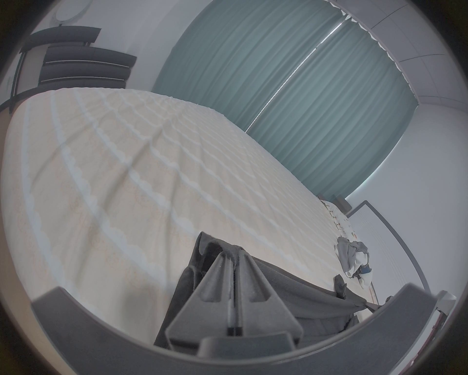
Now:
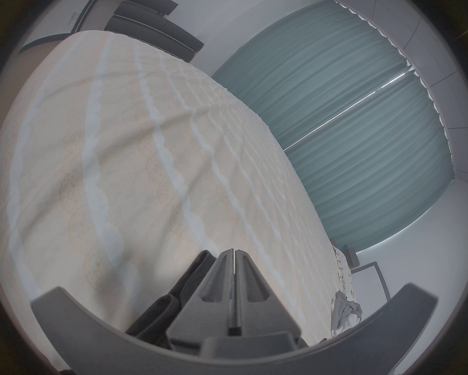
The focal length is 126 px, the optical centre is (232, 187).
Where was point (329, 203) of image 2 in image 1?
[304, 164]
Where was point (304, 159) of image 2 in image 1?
[267, 133]
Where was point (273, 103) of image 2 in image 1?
[221, 91]
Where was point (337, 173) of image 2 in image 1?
[302, 135]
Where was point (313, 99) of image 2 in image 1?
[257, 75]
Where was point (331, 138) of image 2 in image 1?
[285, 105]
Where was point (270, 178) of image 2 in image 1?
[236, 165]
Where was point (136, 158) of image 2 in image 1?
[127, 196]
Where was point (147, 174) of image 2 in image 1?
[139, 204]
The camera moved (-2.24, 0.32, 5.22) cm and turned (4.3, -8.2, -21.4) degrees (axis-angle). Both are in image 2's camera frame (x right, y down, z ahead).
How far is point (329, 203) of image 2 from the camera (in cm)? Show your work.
Match in image 1: (304, 164)
Lens distortion: too large to triangulate
Depth ≈ 131.7 cm
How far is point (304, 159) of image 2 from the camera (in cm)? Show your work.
Match in image 1: (267, 133)
Lens distortion: too large to triangulate
Depth ≈ 134.6 cm
